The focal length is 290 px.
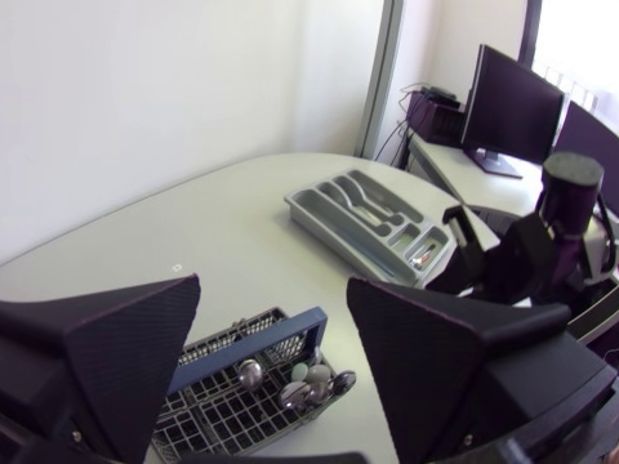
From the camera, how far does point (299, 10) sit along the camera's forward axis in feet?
2.390

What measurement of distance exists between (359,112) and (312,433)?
1320 millimetres

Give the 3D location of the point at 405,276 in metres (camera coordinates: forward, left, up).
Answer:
(0.605, -0.209, -0.097)

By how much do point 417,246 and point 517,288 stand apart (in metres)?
0.494

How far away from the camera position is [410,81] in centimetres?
161.9

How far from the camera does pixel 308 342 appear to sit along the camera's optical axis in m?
0.309

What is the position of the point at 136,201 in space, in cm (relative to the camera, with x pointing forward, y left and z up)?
(67.7, 45.8, 7.6)

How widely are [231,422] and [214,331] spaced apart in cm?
21.5

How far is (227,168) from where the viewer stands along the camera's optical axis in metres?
0.847

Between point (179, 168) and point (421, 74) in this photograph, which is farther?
point (421, 74)

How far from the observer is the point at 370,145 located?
40.28 inches

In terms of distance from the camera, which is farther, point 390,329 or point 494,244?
point 494,244

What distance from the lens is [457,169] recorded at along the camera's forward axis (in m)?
1.133

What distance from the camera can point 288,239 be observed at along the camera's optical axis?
2.153 ft

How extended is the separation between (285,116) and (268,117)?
0.260ft

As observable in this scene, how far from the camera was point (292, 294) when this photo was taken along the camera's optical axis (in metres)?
0.545

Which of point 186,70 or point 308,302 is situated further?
point 186,70
